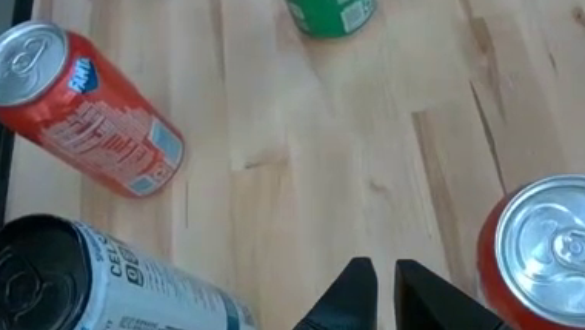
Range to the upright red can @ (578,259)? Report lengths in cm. 15.6 cm
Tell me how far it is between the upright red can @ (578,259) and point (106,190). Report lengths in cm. 32.9 cm
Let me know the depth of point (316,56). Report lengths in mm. 383 mm
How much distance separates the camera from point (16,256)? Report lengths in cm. 18.6 cm
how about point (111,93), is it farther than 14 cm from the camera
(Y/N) Y
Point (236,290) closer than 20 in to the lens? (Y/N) Y
